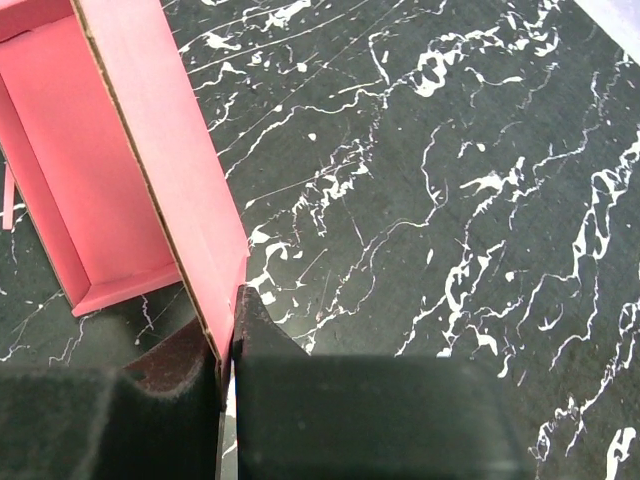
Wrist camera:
How far must I translate sideways so my jaws align with the paper box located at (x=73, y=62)? Tell me briefly. -> It's 69 millimetres to the left.
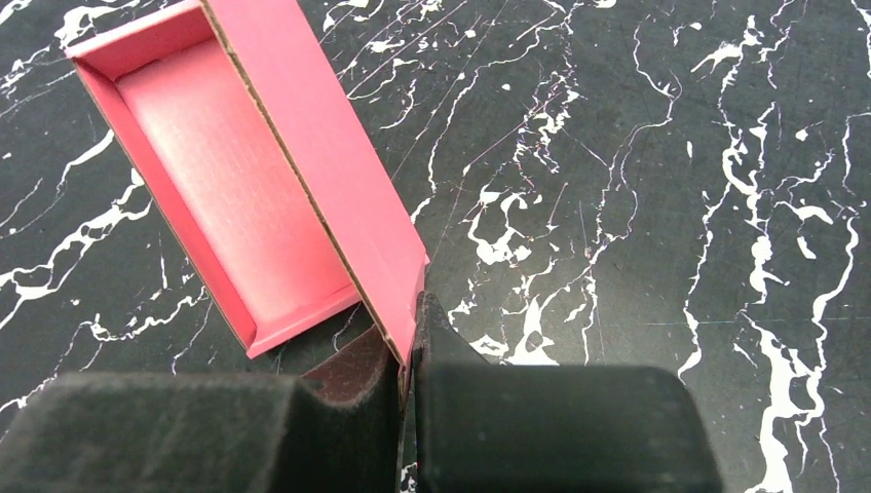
How far must I translate sideways so my jaws align with the paper box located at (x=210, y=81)? Tell me briefly. -> It's 82 millimetres to the left.
